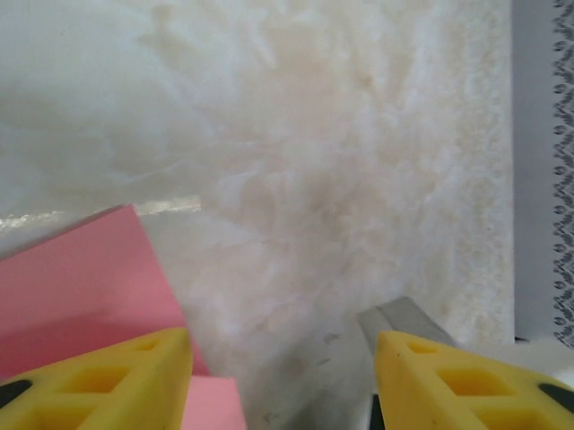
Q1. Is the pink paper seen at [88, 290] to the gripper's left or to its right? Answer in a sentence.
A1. The answer is left.

